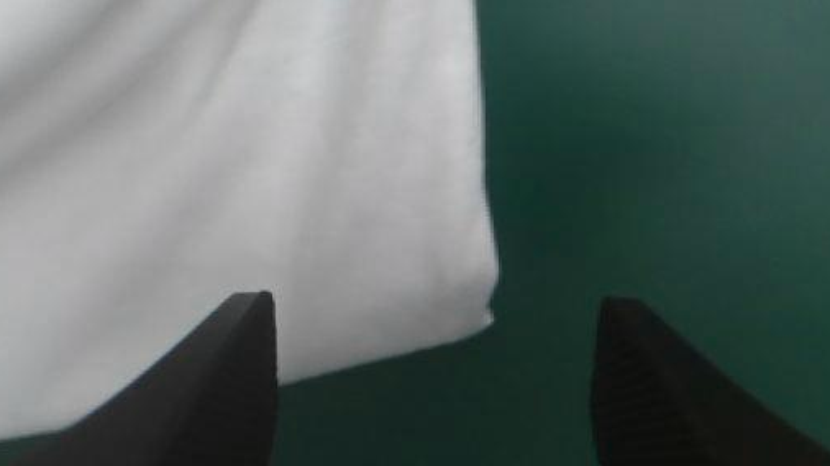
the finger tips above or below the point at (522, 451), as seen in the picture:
above
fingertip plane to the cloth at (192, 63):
3.5 centimeters
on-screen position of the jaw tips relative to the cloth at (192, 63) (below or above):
below
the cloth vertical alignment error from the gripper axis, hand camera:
up: 3.6 centimeters
